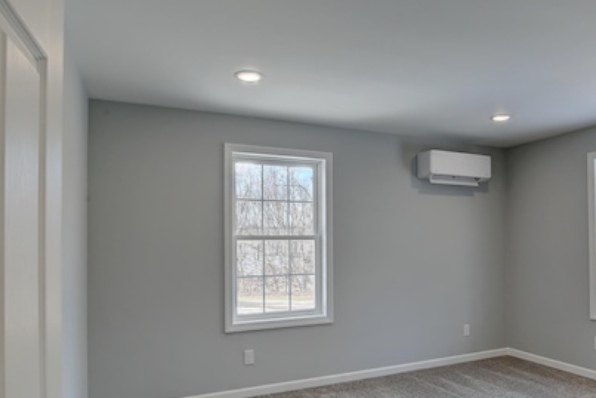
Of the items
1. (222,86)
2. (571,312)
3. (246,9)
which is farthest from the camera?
(571,312)

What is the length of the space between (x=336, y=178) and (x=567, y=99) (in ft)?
6.85

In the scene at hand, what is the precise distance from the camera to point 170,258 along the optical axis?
12.4 feet

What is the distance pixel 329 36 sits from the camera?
257cm

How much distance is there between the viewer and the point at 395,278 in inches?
180

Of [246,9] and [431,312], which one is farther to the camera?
[431,312]

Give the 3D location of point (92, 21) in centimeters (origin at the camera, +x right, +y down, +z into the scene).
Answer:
(-103, -89, 251)

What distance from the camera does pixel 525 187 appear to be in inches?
194

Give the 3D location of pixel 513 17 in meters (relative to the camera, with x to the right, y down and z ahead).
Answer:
(1.10, -0.92, 2.27)

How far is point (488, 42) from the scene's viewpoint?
2550 mm

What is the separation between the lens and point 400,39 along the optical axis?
8.42 ft

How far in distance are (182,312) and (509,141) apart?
3885 mm

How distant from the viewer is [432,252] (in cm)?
476

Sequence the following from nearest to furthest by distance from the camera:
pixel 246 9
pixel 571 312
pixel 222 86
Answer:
1. pixel 246 9
2. pixel 222 86
3. pixel 571 312

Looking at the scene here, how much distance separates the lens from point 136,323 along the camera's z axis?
362cm

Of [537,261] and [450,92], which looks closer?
[450,92]

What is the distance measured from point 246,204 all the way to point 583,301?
3453 mm

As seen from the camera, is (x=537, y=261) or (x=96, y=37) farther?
(x=537, y=261)

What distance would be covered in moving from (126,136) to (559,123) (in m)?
3.87

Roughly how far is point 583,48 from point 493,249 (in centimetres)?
297

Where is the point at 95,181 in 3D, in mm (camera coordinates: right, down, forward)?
(-1535, -117, 3652)

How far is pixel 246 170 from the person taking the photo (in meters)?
4.20

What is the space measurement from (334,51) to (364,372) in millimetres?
3062
